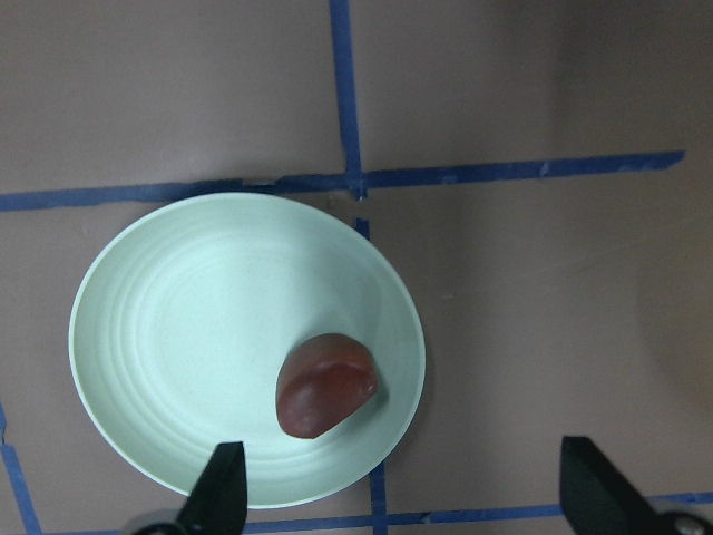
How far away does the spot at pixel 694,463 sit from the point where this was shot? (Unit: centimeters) About 35.0 cm
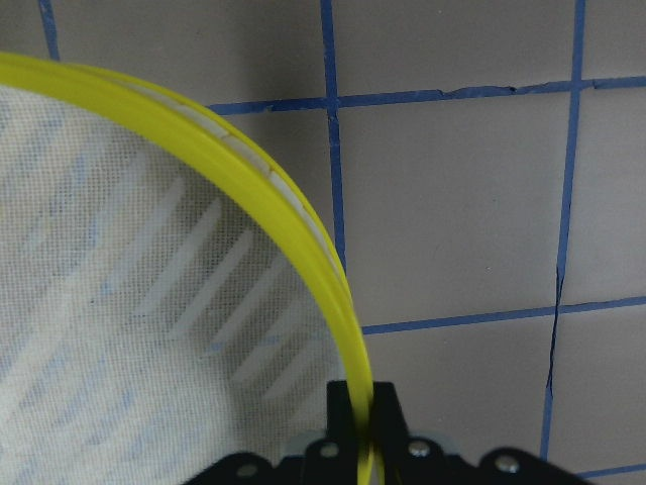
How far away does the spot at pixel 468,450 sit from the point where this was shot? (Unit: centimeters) About 56.1 cm
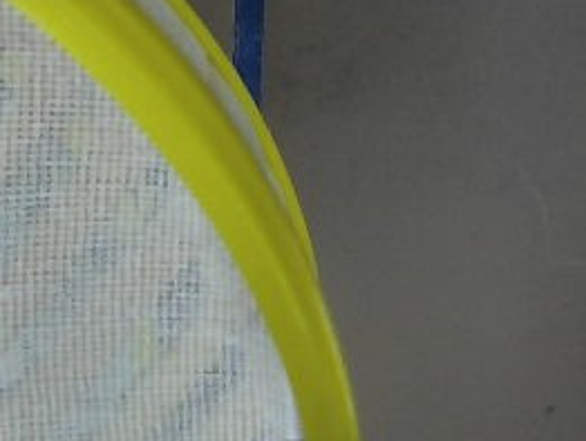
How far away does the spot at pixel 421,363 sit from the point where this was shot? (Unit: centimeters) About 41.3 cm
